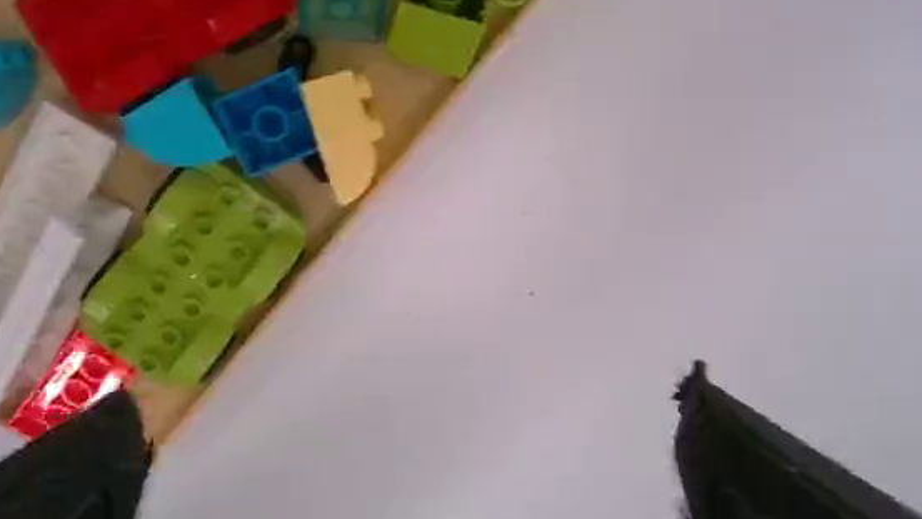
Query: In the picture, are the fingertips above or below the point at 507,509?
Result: Above.
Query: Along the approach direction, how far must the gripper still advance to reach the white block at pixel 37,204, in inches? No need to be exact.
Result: 6 inches.
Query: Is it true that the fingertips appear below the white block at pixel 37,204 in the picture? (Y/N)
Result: Y.
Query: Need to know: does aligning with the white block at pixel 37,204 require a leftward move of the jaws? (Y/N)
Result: Y.
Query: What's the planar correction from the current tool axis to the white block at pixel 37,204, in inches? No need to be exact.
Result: Left by 6 inches, down by 2 inches.
